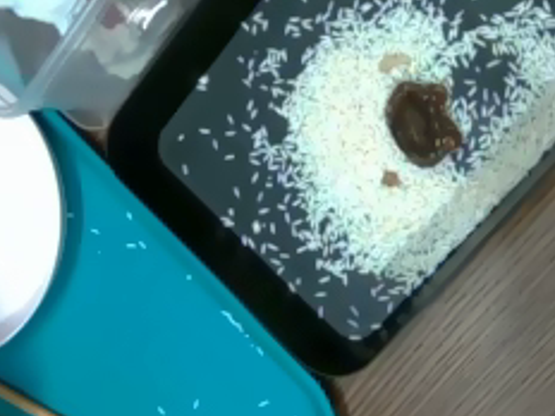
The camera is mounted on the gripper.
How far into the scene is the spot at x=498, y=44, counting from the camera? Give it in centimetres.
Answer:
38.7
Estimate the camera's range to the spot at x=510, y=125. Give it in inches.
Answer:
15.2
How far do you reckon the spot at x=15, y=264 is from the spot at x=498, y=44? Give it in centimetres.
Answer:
31.6
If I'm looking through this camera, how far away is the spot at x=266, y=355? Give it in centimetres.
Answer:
43.4
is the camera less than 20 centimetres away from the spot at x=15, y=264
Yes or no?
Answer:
no
